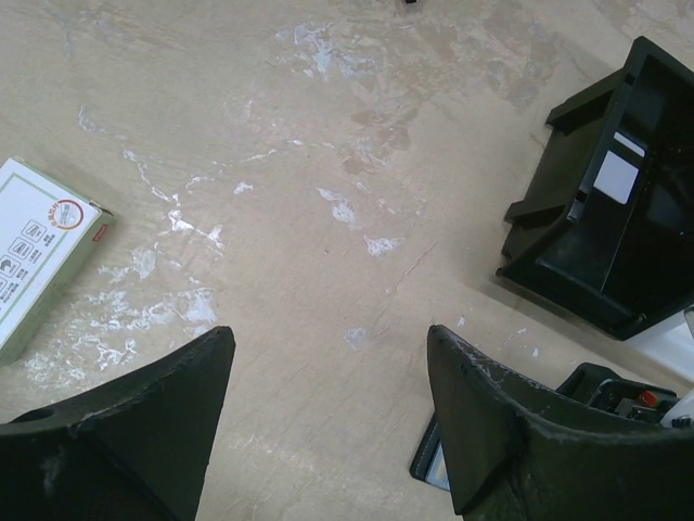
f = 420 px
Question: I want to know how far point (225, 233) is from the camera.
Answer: It's roughly 291 mm from the lens.

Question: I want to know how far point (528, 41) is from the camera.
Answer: It's roughly 349 mm from the lens.

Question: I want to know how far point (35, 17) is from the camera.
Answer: It's roughly 270 mm from the lens.

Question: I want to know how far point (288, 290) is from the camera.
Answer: It's roughly 300 mm from the lens.

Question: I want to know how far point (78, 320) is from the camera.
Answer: It's roughly 270 mm from the lens.

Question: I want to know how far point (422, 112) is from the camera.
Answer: It's roughly 326 mm from the lens.

